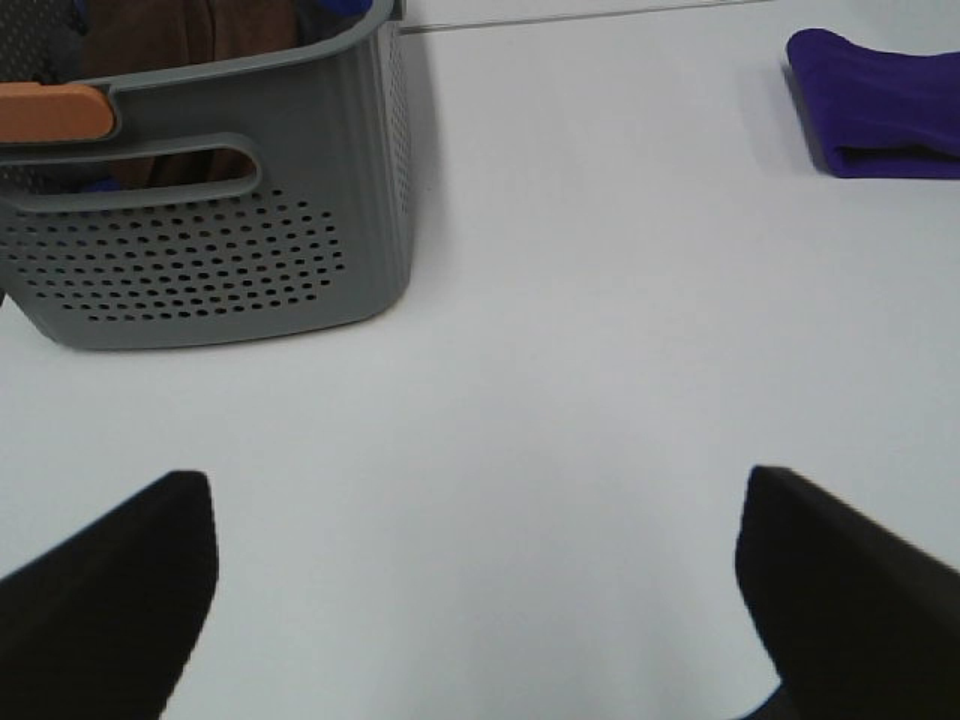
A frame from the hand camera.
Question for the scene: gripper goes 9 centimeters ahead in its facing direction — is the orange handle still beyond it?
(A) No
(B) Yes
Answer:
(B)
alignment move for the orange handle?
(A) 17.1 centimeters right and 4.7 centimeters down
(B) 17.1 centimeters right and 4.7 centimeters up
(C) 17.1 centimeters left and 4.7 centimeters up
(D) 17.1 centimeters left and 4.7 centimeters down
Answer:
(C)
